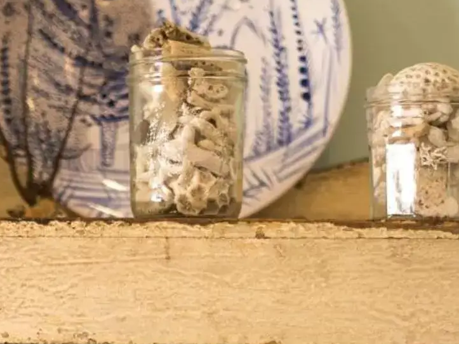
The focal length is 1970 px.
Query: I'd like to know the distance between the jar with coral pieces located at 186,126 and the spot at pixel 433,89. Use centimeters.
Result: 18 cm or so.
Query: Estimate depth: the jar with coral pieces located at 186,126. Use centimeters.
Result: The depth is 136 cm.
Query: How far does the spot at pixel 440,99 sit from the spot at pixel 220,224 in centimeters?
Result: Looks like 19 cm.
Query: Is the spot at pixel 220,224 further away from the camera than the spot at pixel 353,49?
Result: No
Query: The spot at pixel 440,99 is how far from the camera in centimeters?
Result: Estimated at 138 cm.
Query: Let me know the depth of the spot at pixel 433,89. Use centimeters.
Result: It's roughly 138 cm from the lens.
